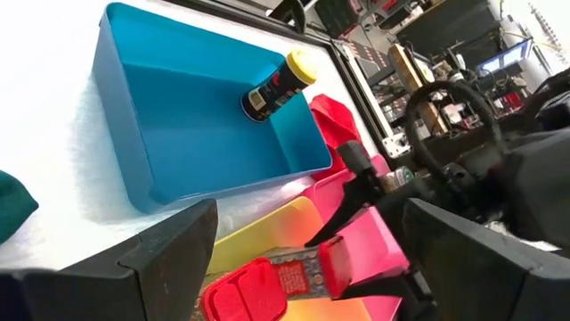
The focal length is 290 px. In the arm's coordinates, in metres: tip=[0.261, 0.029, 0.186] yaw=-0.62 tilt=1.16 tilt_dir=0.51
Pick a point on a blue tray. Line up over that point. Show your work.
Blue tray: at (209, 116)
Where the gripper would land: (125, 294)
Offset right in the picture ≈ 0.034 m
Offset up in the picture ≈ 0.214 m
Picture right, in the arm's axes = (cos(yaw), sin(yaw)) = (cos(-0.62), sin(-0.62)) = (0.814, -0.581)
Picture up, in the arm's axes = (-sin(yaw), cos(yaw)) = (0.581, 0.814)
Move = offset right × picture right + offset up × picture up = 0.034 × (0.814, -0.581) + 0.214 × (0.581, 0.814) = (0.152, 0.154) m
Target = tip + move = (0.261, 0.029) + (0.152, 0.154) = (0.413, 0.183) m
Length of the move = √(0.152² + 0.154²) = 0.216 m
Already lined up (within 0.02 m)? 0.216 ≥ 0.02, so no
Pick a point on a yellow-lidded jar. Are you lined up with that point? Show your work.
Yellow-lidded jar: at (278, 85)
Where the gripper would land: (125, 294)
Offset right in the picture ≈ 0.086 m
Offset up in the picture ≈ 0.254 m
Picture right, in the arm's axes = (cos(yaw), sin(yaw)) = (cos(-0.62), sin(-0.62)) = (0.814, -0.581)
Picture up, in the arm's axes = (-sin(yaw), cos(yaw)) = (0.581, 0.814)
Move = offset right × picture right + offset up × picture up = 0.086 × (0.814, -0.581) + 0.254 × (0.581, 0.814) = (0.218, 0.157) m
Target = tip + move = (0.261, 0.029) + (0.218, 0.157) = (0.479, 0.186) m
Length of the move = √(0.218² + 0.157²) = 0.269 m
Lined up (within 0.02 m)? 0.269 ≥ 0.02, so no
